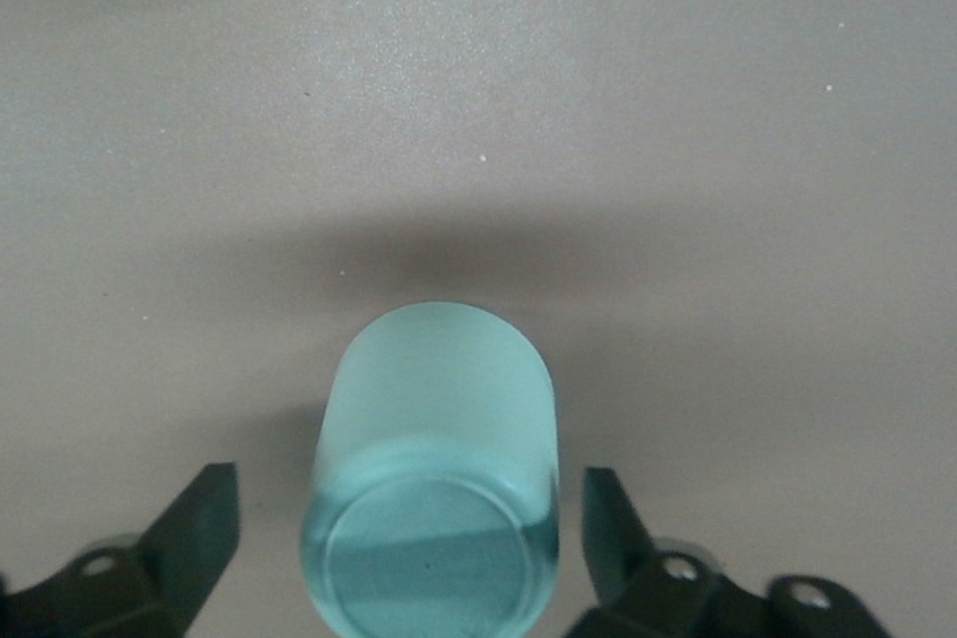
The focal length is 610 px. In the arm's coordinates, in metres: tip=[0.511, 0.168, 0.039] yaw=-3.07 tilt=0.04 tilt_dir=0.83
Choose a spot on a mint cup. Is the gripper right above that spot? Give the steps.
Mint cup: at (430, 523)
Going straight down, the gripper lands at: (417, 484)
Offset right in the image ≈ 0.007 m
Offset up in the image ≈ 0.013 m, ignoring height (the point only appears below the landing spot because of the viewpoint)
Image right, in the arm's axes = (cos(yaw), sin(yaw)) = (cos(-3.07), sin(-3.07)) = (-0.997, -0.072)
Image up, in the arm's axes = (-sin(yaw), cos(yaw)) = (0.072, -0.997)
Move = offset right * image right + offset up * image up = 0.007 * (-0.997, -0.072) + 0.013 * (0.072, -0.997) = (-0.006, -0.013) m
Goal = tip + move = (0.511, 0.168) + (-0.006, -0.013) = (0.505, 0.155) m
Length of the move = sqrt((-0.006)^2 + (-0.013)^2) = 0.014 m
Lined up (within 0.02 m)? 0.014 < 0.02, so yes
